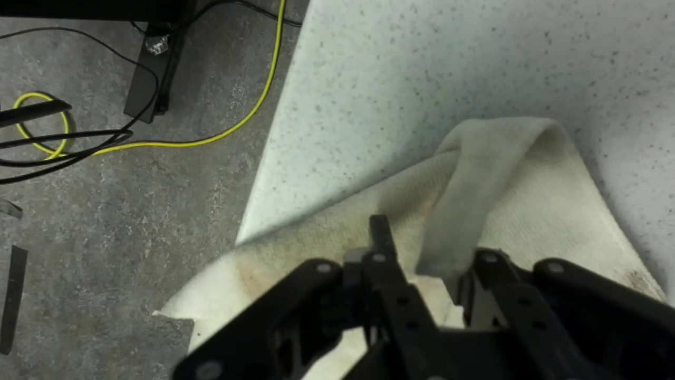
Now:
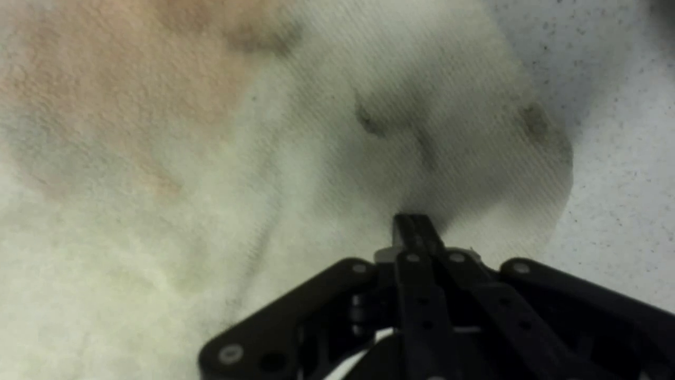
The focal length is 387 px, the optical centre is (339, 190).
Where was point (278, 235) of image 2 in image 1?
hidden
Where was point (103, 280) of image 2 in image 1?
hidden
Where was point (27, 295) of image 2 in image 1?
hidden
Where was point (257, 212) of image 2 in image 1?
hidden
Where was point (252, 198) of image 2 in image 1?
hidden
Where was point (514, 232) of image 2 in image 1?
hidden
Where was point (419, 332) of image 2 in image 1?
on the gripper
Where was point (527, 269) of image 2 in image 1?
on the gripper
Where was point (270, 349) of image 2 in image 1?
on the gripper
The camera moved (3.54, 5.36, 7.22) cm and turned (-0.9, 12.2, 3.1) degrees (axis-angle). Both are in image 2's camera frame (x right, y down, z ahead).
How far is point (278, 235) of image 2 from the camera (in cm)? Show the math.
Same point in image 1: hidden, so can't triangulate
Depth ~ 15.9 cm
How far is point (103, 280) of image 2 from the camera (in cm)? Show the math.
Same point in image 1: hidden, so can't triangulate
Depth ~ 14.9 cm
